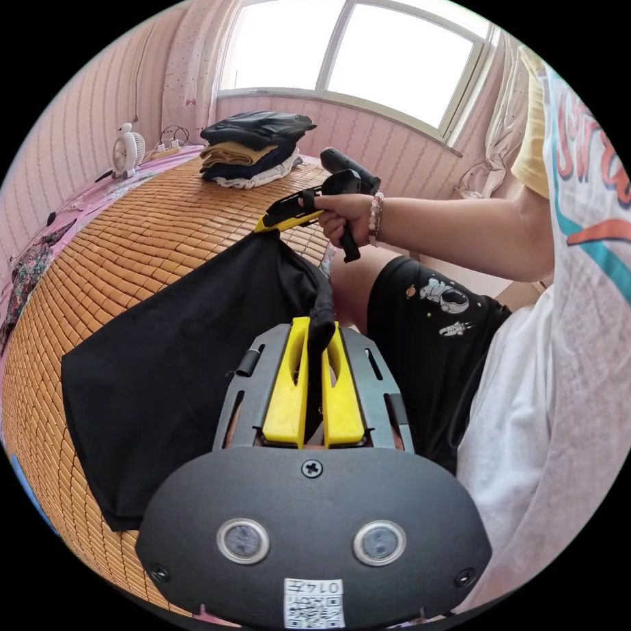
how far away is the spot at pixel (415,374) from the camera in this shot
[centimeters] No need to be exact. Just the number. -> 22
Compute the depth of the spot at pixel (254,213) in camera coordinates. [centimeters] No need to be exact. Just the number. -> 43
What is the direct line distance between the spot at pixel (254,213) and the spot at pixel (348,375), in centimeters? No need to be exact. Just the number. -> 48
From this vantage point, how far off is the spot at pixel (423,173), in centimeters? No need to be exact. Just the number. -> 109
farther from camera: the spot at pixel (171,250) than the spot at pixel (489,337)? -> yep
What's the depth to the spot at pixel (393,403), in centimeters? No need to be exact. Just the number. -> 7
